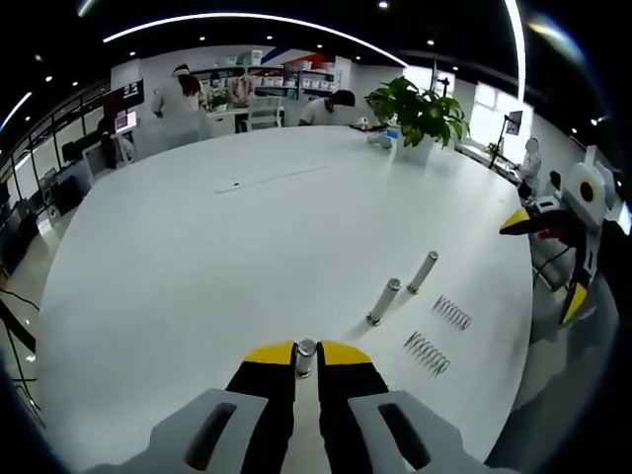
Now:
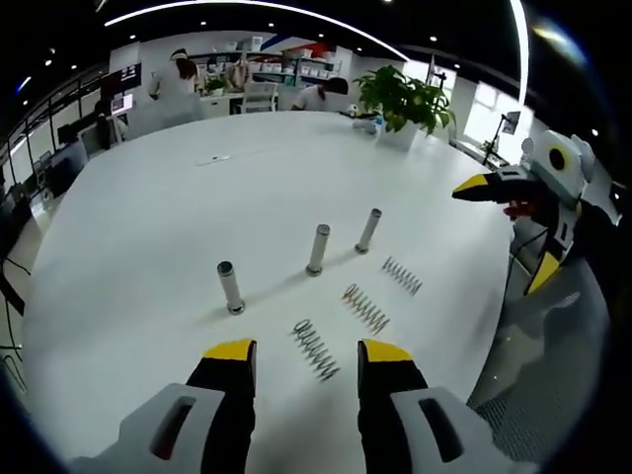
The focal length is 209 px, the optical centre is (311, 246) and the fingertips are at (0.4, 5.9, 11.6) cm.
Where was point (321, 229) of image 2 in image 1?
[393, 285]
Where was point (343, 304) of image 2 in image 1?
[405, 352]
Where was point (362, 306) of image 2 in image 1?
[423, 352]
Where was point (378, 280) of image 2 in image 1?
[433, 322]
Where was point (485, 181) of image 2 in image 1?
[527, 215]
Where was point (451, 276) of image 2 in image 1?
[490, 305]
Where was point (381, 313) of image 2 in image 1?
[441, 356]
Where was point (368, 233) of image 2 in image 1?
[422, 275]
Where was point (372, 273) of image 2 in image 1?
[426, 314]
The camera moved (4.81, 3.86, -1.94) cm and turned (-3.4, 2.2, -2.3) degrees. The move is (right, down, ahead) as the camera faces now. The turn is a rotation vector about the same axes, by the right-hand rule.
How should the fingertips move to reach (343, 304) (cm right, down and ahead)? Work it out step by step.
Match in image 1: (405, 352)
Lens distortion: too large to triangulate
Depth by eye ≈ 19.3 cm
Right of the camera ≈ 3.0 cm
Down from the camera ≈ 5.6 cm
Offset = (right, down, depth) - fingertips = (3.0, 5.6, 19.3) - (0.4, 5.9, 11.6) = (2.6, -0.3, 7.7) cm
Is that point where the fingertips would close? no
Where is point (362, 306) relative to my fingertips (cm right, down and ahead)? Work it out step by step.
Match in image 1: (423, 352)
Lens distortion: too large to triangulate
Depth by eye ≈ 19.4 cm
Right of the camera ≈ 5.0 cm
Down from the camera ≈ 5.9 cm
Offset = (right, down, depth) - fingertips = (5.0, 5.9, 19.4) - (0.4, 5.9, 11.6) = (4.6, 0.0, 7.8) cm
Is that point where the fingertips would close? no
